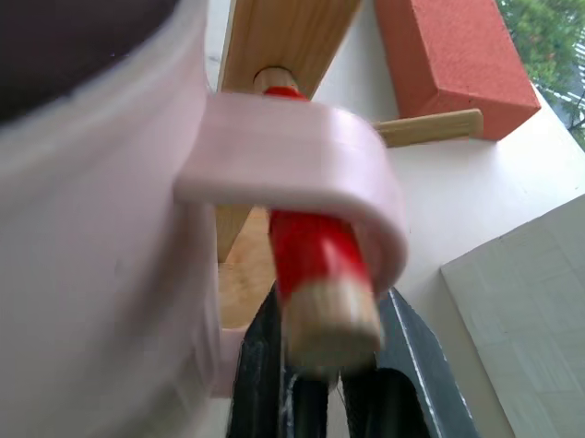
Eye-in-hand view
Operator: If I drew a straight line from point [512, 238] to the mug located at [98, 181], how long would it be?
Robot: 25.0 centimetres
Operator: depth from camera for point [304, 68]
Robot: 8.7 centimetres
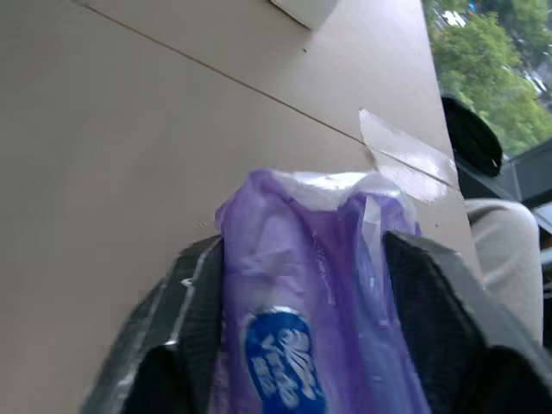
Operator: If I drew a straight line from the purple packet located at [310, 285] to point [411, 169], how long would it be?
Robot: 21.6 centimetres
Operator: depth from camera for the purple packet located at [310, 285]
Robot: 9.8 centimetres
